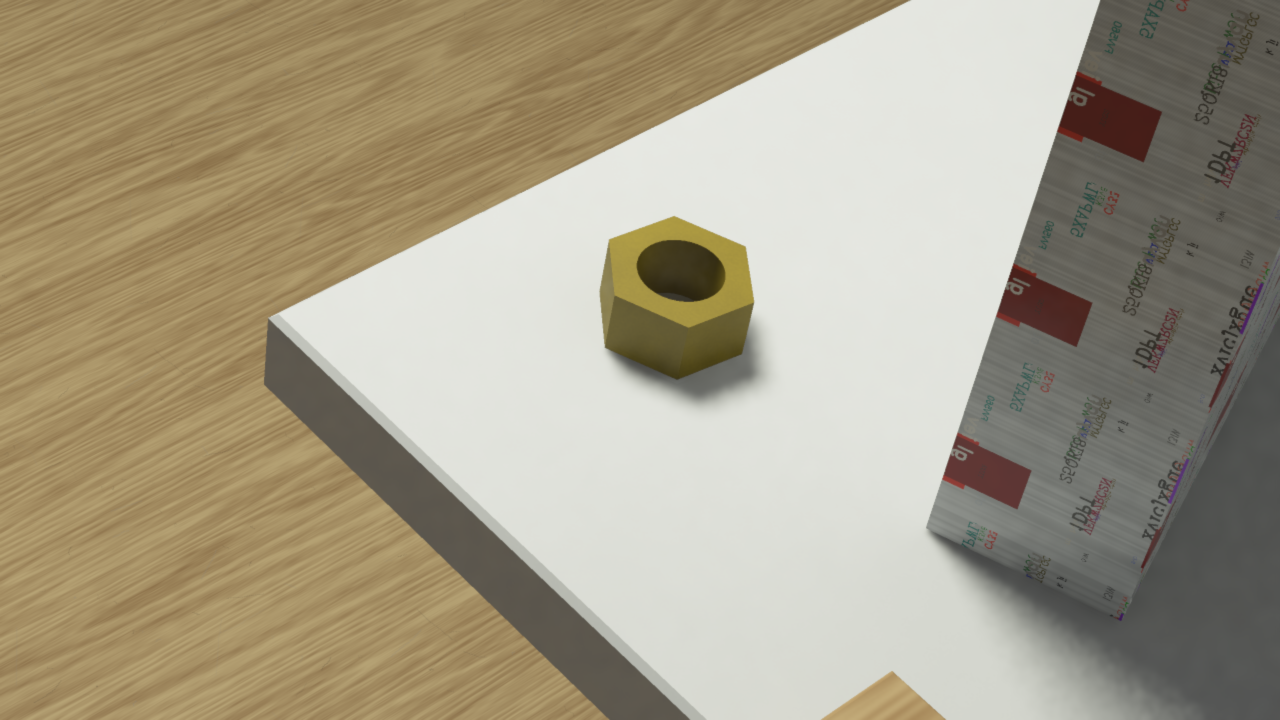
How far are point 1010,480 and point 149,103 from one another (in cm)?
122.0

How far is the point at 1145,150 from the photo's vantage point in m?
0.601

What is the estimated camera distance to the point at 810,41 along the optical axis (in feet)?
6.425

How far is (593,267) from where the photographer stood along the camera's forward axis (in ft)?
2.488

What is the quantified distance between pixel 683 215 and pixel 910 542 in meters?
0.132

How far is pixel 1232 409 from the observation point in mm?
755

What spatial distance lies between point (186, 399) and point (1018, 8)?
0.856 meters

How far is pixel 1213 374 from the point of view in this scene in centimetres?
62.9

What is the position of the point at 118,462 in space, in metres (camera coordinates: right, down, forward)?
(-0.307, 0.060, 1.577)

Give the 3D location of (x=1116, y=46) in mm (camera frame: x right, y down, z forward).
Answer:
(104, -69, 588)

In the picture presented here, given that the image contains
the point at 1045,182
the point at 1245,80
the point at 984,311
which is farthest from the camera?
the point at 984,311

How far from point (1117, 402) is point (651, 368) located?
0.141 meters

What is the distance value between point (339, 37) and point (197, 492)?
0.440 metres

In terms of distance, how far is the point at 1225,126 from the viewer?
0.587 meters

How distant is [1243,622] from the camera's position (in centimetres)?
69.8

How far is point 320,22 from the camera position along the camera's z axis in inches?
74.51

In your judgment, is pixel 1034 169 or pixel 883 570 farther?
pixel 1034 169

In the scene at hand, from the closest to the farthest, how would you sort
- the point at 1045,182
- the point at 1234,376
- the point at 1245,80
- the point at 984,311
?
1. the point at 1245,80
2. the point at 1045,182
3. the point at 1234,376
4. the point at 984,311

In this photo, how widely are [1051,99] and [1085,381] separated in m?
0.214

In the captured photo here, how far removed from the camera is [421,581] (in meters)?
1.546

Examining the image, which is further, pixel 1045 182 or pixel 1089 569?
pixel 1089 569

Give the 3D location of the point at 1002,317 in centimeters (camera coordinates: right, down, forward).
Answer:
(8.8, -1.0, 64.9)

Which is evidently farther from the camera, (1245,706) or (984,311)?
(984,311)
